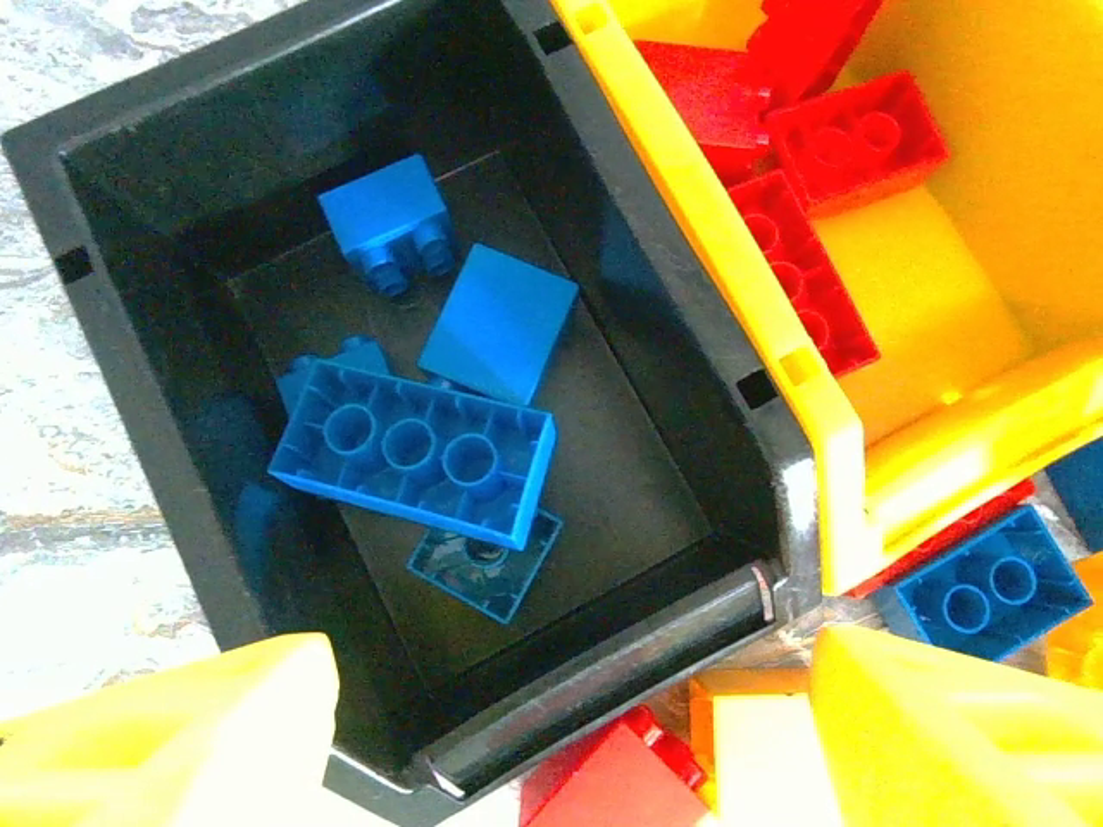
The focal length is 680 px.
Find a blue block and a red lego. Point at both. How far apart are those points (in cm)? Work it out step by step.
Blue block: at (507, 309), depth ≈ 18.4 cm
Red lego: at (859, 145), depth ≈ 20.5 cm
Offset in the image plane ≈ 11.8 cm
Depth offset = 20.5 − 18.4 = 2.1 cm
Straight-line distance = √(offset in the image plane² + depth offset²) = √(11.8² + 2.1²) = 12.0 cm
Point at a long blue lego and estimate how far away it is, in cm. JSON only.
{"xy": [1005, 586], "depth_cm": 19.3}
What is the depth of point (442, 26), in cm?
16.2
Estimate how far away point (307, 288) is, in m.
0.216
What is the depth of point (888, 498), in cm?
16.6
